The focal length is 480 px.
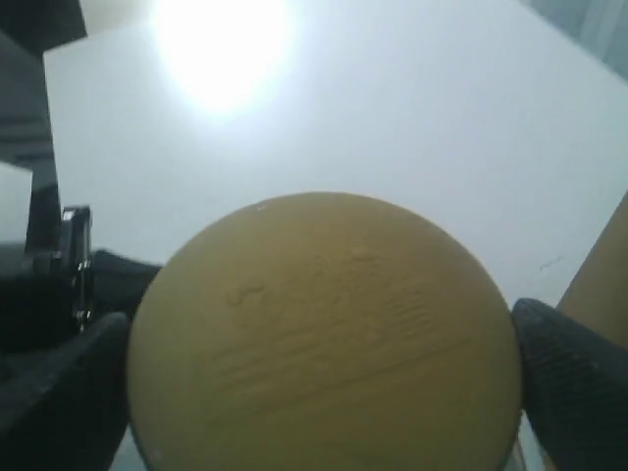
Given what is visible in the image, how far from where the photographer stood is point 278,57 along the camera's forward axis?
78.9 cm

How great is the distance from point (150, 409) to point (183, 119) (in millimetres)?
686

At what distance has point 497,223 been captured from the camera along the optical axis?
548 mm

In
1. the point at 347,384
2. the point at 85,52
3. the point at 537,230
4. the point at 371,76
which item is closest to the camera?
the point at 347,384

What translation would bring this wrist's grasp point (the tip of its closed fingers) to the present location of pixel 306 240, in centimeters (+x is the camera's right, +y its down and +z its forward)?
(-0.3, -2.9, -2.4)

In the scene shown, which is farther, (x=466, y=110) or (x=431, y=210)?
(x=466, y=110)

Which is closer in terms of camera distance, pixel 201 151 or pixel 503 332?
pixel 503 332

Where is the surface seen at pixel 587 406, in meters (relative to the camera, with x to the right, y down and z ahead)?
(0.047, 0.033, 0.084)

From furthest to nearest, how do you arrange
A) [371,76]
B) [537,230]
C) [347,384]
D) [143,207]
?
[371,76] > [143,207] > [537,230] > [347,384]

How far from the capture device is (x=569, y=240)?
0.52 metres

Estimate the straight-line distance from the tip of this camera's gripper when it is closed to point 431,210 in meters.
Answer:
0.47

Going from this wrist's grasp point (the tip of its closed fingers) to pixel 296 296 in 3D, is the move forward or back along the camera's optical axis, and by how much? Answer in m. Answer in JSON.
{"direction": "back", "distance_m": 0.031}

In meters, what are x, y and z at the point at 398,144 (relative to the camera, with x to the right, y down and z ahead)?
(0.114, -0.094, 0.639)

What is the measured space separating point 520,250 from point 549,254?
2.9cm

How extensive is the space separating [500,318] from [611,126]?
62.6 centimetres

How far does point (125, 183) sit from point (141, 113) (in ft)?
0.48

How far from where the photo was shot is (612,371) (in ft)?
0.27

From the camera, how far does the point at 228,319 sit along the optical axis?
0.09 meters

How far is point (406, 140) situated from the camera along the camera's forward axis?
25.27 inches

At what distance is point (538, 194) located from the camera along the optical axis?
22.18 inches

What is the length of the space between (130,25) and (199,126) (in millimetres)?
344

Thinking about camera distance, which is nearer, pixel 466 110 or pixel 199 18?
pixel 466 110

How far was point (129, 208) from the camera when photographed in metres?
0.63

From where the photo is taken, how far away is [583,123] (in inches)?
24.41

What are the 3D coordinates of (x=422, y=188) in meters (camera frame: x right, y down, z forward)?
(0.134, -0.032, 0.590)

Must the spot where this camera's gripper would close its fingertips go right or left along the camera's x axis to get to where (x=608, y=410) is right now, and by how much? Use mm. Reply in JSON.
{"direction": "right", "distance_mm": 46}

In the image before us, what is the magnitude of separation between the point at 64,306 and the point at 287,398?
284 mm
